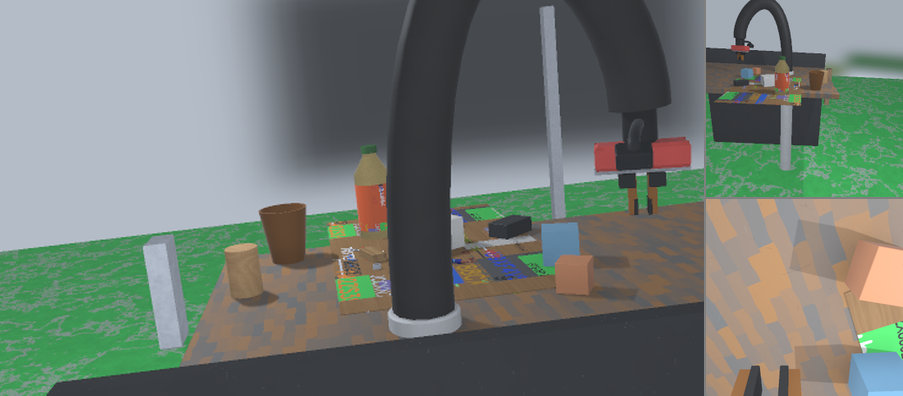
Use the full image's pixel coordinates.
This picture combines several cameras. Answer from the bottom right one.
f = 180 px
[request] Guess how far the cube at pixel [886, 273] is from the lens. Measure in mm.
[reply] 137 millimeters
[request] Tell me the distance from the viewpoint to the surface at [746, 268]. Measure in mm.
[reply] 170 millimeters
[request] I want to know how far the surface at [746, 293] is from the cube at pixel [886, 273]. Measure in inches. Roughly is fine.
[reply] 5 inches
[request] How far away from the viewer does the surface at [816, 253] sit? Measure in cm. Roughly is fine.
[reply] 17 centimeters
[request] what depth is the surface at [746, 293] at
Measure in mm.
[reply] 180 millimeters
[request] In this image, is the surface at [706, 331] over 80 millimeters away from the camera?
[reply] yes
